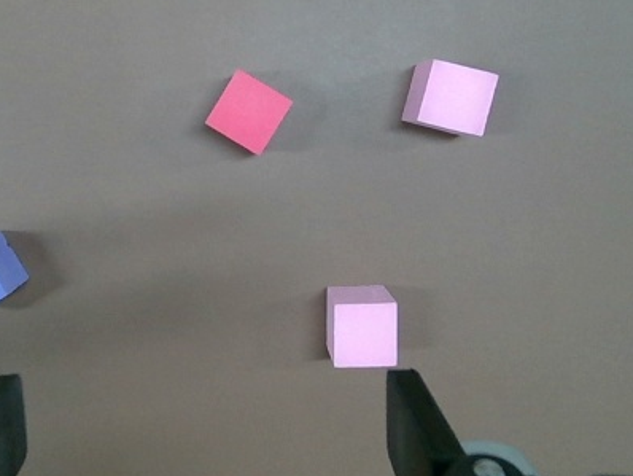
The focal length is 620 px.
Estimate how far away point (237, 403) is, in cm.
64.6
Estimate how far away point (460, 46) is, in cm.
62.0
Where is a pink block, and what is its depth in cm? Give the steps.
Position in the image: (363, 327)
Endpoints: (362, 285), (362, 368)
Size in the image = 368 - 285 = 83 px
Actual size ≈ 8.0 cm
Depth = focal length * actual size / size in the image = 620 * 8.0 / 83 = 59.8 cm
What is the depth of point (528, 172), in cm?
62.9
